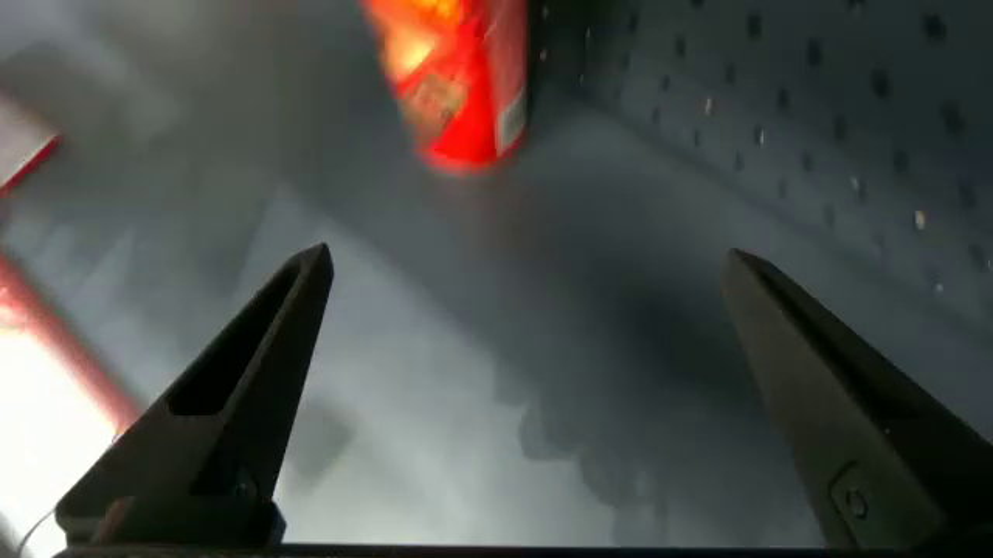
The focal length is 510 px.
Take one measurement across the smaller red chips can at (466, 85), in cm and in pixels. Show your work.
True span ≈ 6.8 cm
Edges: (391, 85), (526, 85)
Span in the image = 526 - 391 = 135 px
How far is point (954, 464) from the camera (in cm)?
6.8
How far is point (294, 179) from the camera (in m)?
0.313
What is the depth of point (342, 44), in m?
0.355
